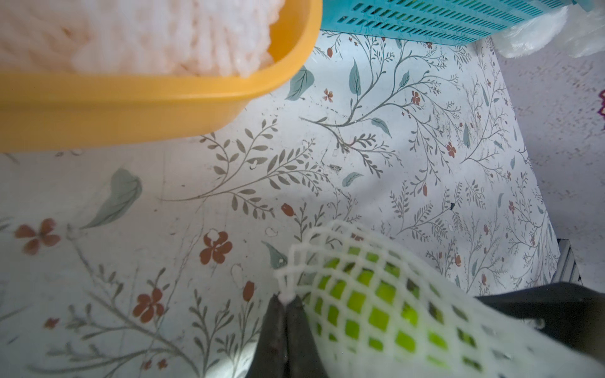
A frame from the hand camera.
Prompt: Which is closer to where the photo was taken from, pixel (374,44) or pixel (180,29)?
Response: pixel (180,29)

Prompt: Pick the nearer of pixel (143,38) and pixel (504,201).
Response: pixel (143,38)

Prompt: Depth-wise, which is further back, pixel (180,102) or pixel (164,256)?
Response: pixel (164,256)

